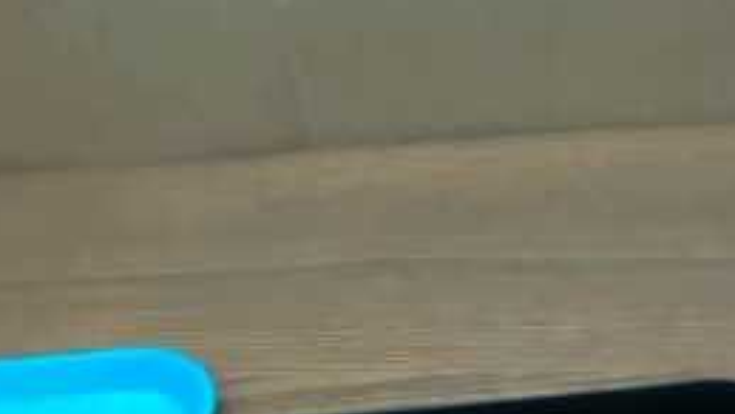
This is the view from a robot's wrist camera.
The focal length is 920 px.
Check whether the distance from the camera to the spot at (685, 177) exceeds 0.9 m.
No.
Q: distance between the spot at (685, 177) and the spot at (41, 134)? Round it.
About 0.45 m, straight-line.
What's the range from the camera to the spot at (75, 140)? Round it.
The spot at (75, 140) sits about 0.68 m away.
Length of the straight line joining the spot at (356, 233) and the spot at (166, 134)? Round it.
My estimate is 0.20 m.
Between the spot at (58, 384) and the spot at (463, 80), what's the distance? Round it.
About 0.33 m apart.
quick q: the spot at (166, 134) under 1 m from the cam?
Yes.
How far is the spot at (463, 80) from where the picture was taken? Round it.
Roughly 0.62 m from the viewpoint.
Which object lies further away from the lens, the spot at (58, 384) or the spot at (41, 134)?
The spot at (41, 134), by depth.
